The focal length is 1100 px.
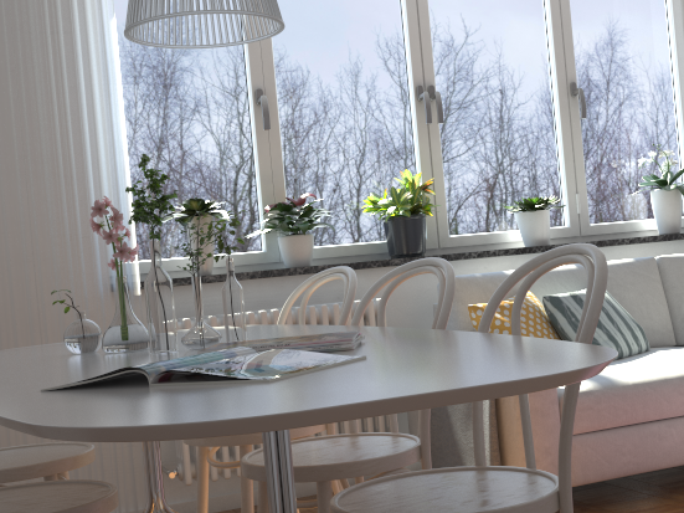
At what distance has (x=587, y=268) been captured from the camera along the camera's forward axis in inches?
74.6

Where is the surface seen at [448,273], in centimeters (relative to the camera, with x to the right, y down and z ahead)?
(24, 4, 246)

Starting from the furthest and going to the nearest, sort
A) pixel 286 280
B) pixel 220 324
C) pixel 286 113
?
pixel 286 113 > pixel 286 280 > pixel 220 324

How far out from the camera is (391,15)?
502cm

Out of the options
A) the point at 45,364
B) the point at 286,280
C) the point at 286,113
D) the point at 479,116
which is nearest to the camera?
the point at 45,364

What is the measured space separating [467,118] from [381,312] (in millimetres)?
2632

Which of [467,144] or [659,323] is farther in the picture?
[467,144]

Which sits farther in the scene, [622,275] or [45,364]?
[622,275]

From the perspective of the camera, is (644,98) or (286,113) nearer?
(286,113)

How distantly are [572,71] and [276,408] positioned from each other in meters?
4.43

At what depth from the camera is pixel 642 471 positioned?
3.76m

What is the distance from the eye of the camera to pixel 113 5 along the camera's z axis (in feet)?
14.0

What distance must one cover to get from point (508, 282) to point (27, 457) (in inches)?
54.6

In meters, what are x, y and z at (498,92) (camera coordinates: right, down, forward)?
(0.74, -0.78, 5.20)

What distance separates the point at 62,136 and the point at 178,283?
2.32ft

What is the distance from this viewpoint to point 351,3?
496cm

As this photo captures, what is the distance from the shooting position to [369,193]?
4.96 metres

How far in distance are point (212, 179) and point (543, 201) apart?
1.48 metres

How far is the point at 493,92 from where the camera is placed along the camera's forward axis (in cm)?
519

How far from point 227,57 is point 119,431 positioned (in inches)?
148

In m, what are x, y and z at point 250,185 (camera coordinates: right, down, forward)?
(-0.39, -0.30, 4.77)

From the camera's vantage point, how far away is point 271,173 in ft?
15.6

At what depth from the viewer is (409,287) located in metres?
4.72
